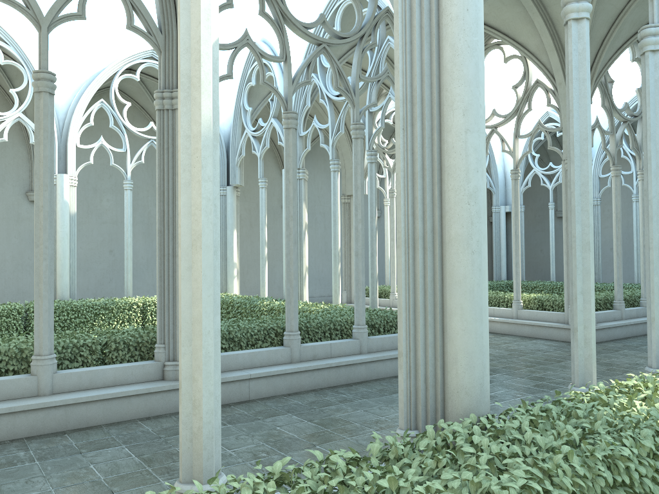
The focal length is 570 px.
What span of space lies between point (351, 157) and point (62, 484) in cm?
1556

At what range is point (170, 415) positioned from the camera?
6.90m

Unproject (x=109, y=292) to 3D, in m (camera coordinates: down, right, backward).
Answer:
(1.52, -7.37, -19.09)

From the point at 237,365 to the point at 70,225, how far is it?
8.78 meters

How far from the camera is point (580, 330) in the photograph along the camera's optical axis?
15.2 ft

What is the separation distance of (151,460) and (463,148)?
13.2 feet

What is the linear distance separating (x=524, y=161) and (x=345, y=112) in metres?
14.1

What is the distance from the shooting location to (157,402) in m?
6.90

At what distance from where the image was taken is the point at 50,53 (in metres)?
16.0

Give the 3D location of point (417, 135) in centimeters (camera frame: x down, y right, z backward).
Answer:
(-69, 55, -355)

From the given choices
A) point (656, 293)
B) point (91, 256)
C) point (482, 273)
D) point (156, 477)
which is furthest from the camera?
point (91, 256)

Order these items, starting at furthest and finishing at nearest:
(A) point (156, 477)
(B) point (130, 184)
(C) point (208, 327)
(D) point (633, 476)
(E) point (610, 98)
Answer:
1. (B) point (130, 184)
2. (E) point (610, 98)
3. (A) point (156, 477)
4. (D) point (633, 476)
5. (C) point (208, 327)

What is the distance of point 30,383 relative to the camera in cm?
639

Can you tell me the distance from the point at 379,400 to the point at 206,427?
5.11m

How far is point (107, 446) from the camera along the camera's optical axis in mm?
5765

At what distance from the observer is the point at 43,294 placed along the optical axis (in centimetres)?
648

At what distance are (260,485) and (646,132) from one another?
4999mm

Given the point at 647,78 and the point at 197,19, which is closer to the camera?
the point at 197,19

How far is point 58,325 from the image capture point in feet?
44.2

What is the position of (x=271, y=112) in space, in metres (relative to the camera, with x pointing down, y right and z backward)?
(-3.49, -1.51, -14.78)

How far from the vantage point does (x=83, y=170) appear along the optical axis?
18.7 m

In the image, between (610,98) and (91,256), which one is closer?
(610,98)
